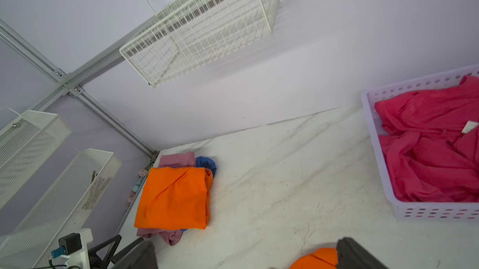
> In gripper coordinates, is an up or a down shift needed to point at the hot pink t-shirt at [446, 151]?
Down.
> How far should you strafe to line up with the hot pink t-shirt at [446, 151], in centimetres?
Right by 34.4 centimetres.
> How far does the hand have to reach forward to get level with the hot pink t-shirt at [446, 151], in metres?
0.224 metres.
